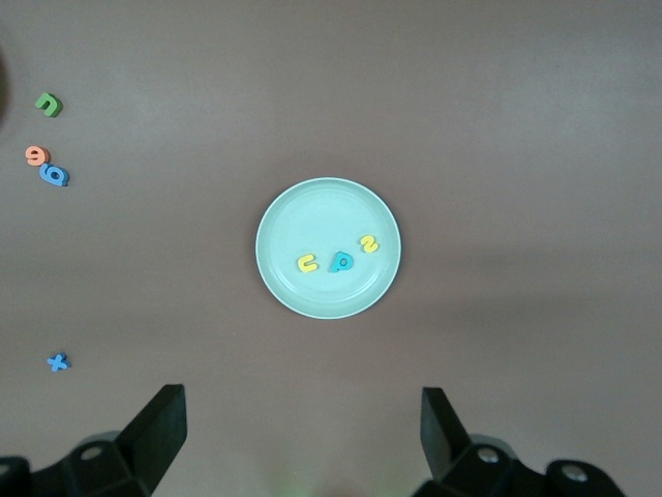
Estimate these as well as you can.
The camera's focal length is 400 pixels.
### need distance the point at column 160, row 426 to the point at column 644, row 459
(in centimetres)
81.6 centimetres or so.

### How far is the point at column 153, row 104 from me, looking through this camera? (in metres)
Close to 0.531 metres.

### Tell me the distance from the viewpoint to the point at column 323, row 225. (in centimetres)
Depth: 56.1 centimetres.

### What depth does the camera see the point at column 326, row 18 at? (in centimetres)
51.0 centimetres or so.

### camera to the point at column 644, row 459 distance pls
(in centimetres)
It's 64.7 centimetres away.

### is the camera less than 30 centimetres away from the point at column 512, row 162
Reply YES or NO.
NO

